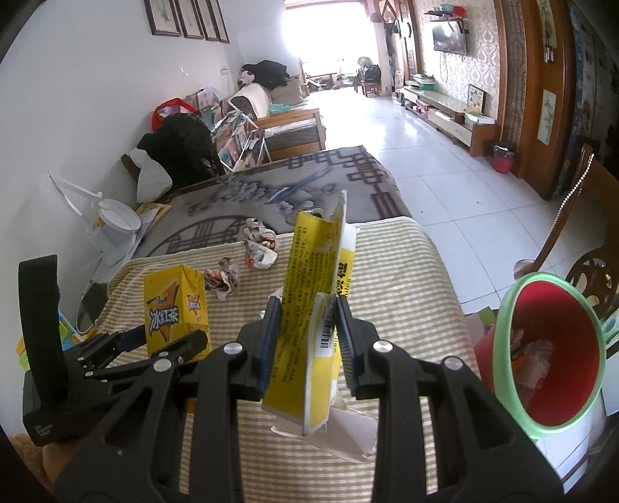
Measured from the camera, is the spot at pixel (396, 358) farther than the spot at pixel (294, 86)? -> no
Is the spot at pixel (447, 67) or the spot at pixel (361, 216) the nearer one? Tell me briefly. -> Looks like the spot at pixel (361, 216).
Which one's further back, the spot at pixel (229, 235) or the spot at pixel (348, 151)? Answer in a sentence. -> The more distant is the spot at pixel (348, 151).
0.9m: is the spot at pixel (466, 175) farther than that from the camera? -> yes
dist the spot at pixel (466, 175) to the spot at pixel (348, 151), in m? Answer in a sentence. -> My estimate is 1.658m.
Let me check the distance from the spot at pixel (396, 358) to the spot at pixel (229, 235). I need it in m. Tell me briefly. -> Somewhere around 0.479m.
